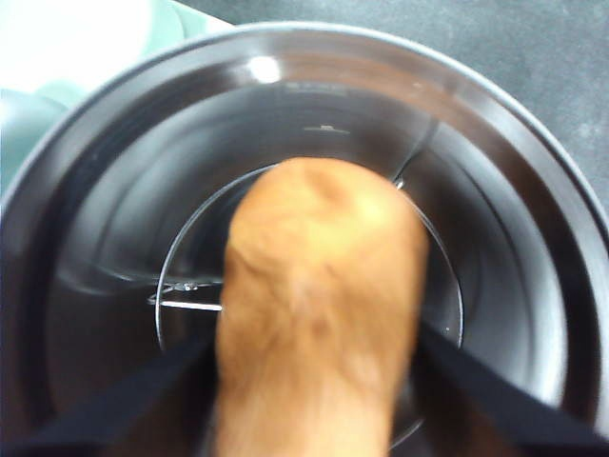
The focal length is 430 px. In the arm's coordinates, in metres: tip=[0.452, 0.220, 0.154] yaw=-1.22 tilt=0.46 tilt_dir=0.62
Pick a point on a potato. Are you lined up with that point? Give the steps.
Potato: pixel (319, 305)
Spot straight below the gripper: (315, 330)
Gap right in the picture ≈ 0.004 m
Gap up in the picture ≈ 0.012 m
Picture right, in the arm's axes = (cos(yaw), sin(yaw)) = (cos(-1.22), sin(-1.22)) = (0.344, -0.939)
Picture up, in the arm's axes = (-sin(yaw), cos(yaw)) = (0.939, 0.344)
Move = gap right × picture right + gap up × picture up = 0.004 × (0.344, -0.939) + 0.012 × (0.939, 0.344) = (0.013, 0.000) m
New position = tip + move = (0.452, 0.220) + (0.013, 0.000) = (0.465, 0.220) m
Length of the move = √(0.013² + 0.000²) = 0.013 m
Lined up (within 0.02 m)? 0.013 < 0.02, so yes
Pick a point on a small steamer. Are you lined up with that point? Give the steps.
Small steamer: pixel (533, 239)
Spot straight below the gripper: (315, 330)
Gap right in the picture ≈ 0.055 m
Gap up in the picture ≈ 0.027 m
Picture right, in the arm's axes = (cos(yaw), sin(yaw)) = (cos(-1.22), sin(-1.22)) = (0.344, -0.939)
Picture up, in the arm's axes = (-sin(yaw), cos(yaw)) = (0.939, 0.344)
Move = gap right × picture right + gap up × picture up = 0.055 × (0.344, -0.939) + 0.027 × (0.939, 0.344) = (0.044, -0.042) m
New position = tip + move = (0.452, 0.220) + (0.044, -0.042) = (0.496, 0.178) m
Length of the move = √(0.044² + (-0.042)²) = 0.061 m
Lined up (within 0.02 m)? 0.061 ≥ 0.02, so no
